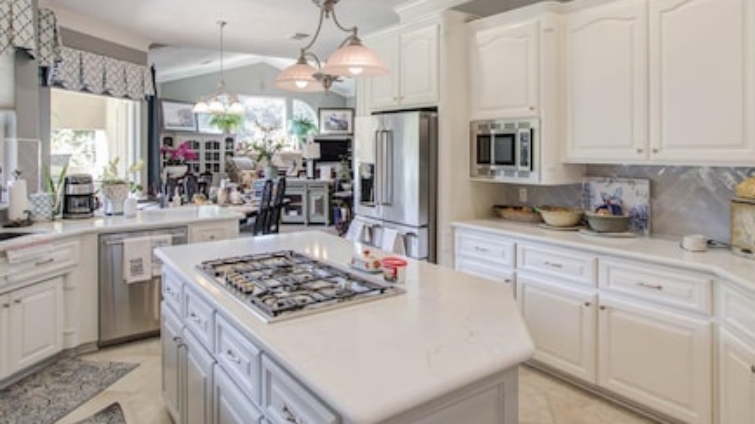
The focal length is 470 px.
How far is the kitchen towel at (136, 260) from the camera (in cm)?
337.7
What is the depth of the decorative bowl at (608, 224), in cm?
281.4
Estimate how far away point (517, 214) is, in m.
3.43
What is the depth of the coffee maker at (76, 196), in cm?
366.2
